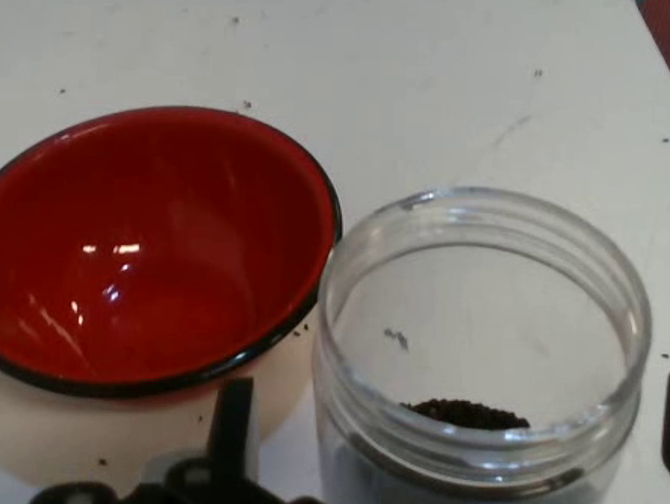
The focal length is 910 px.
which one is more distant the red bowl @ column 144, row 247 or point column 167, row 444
The red bowl @ column 144, row 247.
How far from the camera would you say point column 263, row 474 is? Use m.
Approximately 0.350 m.
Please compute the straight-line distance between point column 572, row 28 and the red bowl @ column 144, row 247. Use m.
Approximately 0.285 m.
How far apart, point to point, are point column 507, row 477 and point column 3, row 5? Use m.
Approximately 0.516 m.
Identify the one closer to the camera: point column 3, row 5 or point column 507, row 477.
Point column 507, row 477.
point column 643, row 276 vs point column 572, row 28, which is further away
Point column 572, row 28.
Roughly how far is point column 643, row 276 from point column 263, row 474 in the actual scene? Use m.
Approximately 0.188 m.
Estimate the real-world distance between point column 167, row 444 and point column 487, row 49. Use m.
Approximately 0.298 m.
